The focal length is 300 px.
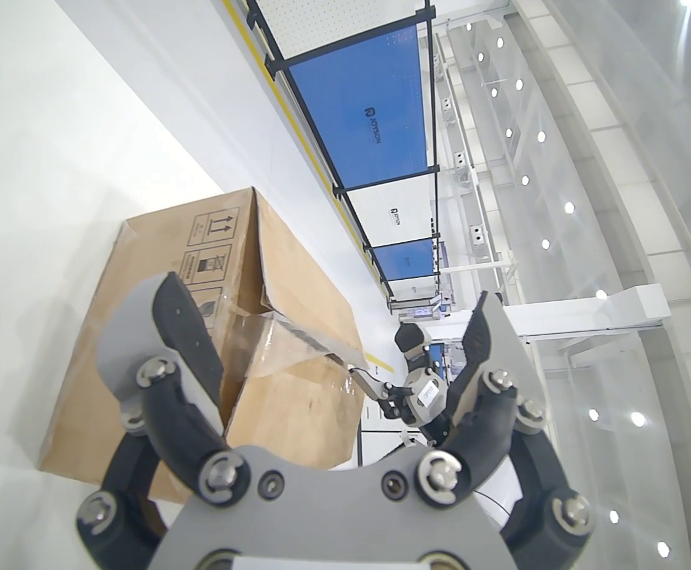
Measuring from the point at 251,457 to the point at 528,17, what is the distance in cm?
709.6

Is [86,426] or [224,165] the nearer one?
[86,426]

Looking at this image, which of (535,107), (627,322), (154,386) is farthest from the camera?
(535,107)

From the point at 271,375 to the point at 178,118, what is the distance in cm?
129.2

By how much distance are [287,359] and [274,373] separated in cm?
1.7

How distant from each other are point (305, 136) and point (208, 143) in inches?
49.74

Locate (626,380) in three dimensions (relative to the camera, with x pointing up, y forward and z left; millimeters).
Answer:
(-1530, 4562, -4450)

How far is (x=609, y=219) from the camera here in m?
4.494

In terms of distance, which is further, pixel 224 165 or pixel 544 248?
pixel 544 248

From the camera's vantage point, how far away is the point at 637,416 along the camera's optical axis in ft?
13.904

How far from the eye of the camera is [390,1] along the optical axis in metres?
1.596

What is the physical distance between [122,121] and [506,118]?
24.802 ft

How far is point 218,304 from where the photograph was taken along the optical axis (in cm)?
21.0

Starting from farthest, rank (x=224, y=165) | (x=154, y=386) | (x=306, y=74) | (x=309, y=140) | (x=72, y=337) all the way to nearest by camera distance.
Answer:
(x=309, y=140) > (x=306, y=74) > (x=224, y=165) > (x=72, y=337) > (x=154, y=386)

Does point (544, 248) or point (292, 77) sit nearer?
point (292, 77)

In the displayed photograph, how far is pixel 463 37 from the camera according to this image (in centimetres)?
607.1

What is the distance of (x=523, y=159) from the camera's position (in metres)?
5.801

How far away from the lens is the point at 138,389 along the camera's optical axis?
0.075 m

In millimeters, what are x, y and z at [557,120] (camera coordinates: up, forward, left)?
(2809, 4895, -3630)

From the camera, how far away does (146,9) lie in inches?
38.04

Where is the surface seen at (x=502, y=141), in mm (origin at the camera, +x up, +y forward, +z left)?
(3091, 6285, -3379)

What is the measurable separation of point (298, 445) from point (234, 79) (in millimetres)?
1812

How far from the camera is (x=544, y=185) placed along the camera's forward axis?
5376 mm
